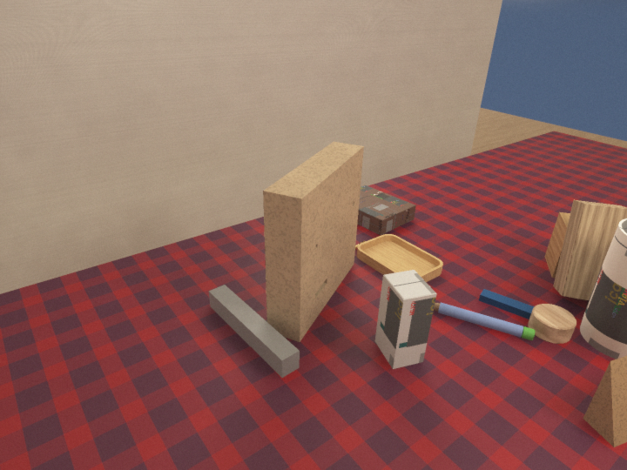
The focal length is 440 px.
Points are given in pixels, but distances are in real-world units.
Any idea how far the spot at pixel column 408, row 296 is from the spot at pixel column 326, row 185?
14.5 cm

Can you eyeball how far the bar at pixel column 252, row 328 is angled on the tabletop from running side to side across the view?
49°

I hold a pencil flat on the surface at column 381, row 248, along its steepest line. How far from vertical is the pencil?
89°

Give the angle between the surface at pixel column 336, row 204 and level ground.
90°

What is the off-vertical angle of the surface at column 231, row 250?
90°

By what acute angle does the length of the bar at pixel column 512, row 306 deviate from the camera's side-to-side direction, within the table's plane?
36°

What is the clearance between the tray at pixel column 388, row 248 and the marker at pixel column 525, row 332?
4.2 cm

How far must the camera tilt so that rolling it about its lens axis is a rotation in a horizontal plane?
61°

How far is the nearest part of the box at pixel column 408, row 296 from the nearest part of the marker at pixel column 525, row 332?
6.4 cm

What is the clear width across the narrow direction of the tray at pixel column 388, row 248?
7.2 cm

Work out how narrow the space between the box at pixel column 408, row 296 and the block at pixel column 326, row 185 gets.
7.8 cm

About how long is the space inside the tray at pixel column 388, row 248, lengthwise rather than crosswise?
10.7 cm

